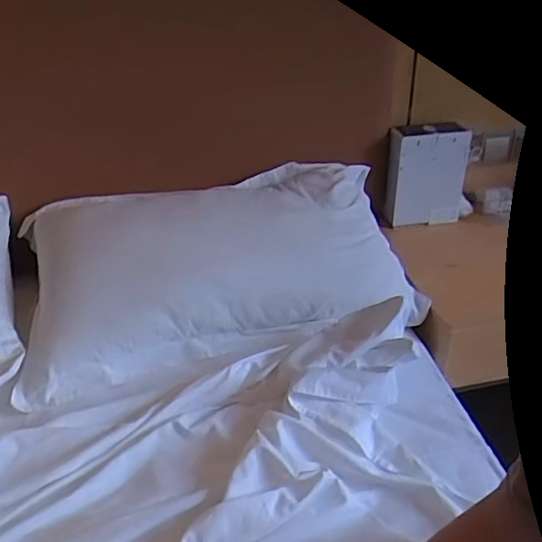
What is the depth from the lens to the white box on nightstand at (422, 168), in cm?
135.3
